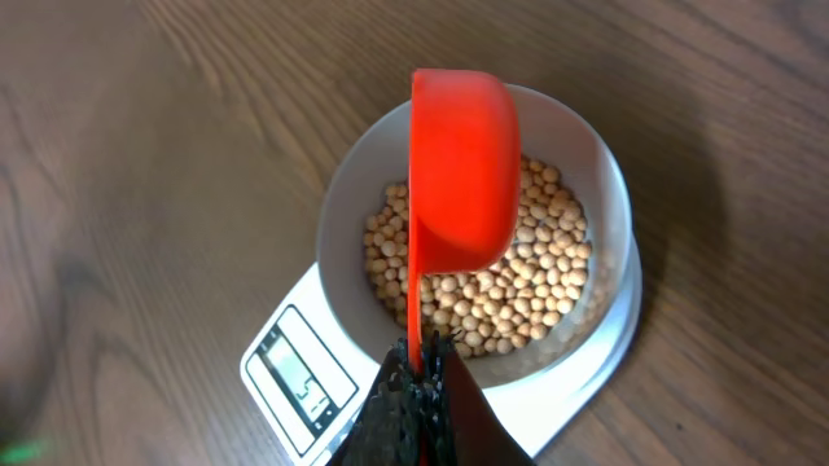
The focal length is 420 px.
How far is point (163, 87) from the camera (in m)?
0.393
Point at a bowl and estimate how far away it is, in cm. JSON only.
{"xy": [560, 140], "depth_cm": 16.4}
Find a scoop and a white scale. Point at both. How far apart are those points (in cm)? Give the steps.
Scoop: pixel (464, 149), depth ≈ 10.9 cm
White scale: pixel (308, 373), depth ≈ 23.8 cm
Difference across the image ≈ 12.5 cm
Depth difference = 23.8 - 10.9 = 12.9 cm
Distance = sqrt(difference across the image^2 + depth difference^2) = sqrt(12.5^2 + 12.9^2) = 18.0 cm
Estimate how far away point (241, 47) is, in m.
0.364
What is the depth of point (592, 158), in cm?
15.1
